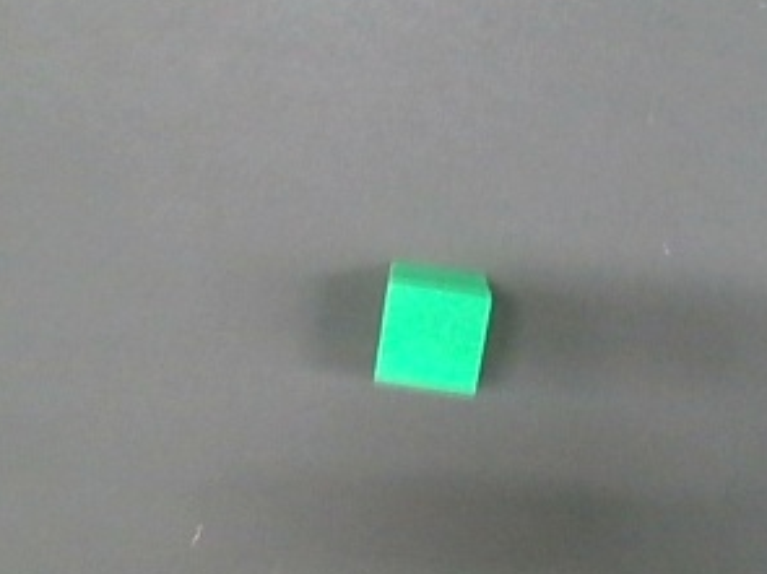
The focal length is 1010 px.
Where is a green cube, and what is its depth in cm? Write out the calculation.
Pixel: (435, 331)
Edge pixels: (425, 392), (442, 268)
Size in pixels = sqrt((442 - 425)**2 + (392 - 268)**2) = 125 px
Physical size ~ 4.3 cm
Depth = focal length * physical size / size in pixels = 1010 * 4.3 / 125 = 34.7 cm
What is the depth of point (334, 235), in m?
0.363
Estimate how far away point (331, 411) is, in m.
0.378
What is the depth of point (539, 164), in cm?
35.7
